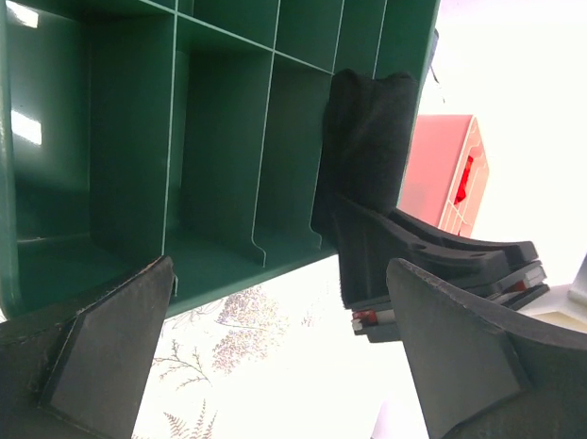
From where this photo was taken, how far away is the green tray at (129,133) (mm)? No need to be exact. Use a full sentence.

The camera is separated from the green tray at (129,133) by 164 mm.

Ranking pixel (91,74) and pixel (193,126) by distance from the camera, which comes out farther? Use a full sentence.

Between pixel (91,74) and pixel (193,126), the greater distance from the camera belongs to pixel (193,126).

How far does pixel (410,109) lie from the point of view of this shot (mm)? No need to be exact. Use a full sentence.

Pixel (410,109) is at a depth of 230 mm.

Quick one: pixel (68,58) nearer the lens than pixel (49,300)?

no

Which has the lower depth value, pixel (516,131) or pixel (360,18)? Use a full sentence.

Looking at pixel (516,131) and pixel (360,18), what sits nearer the lens is pixel (360,18).

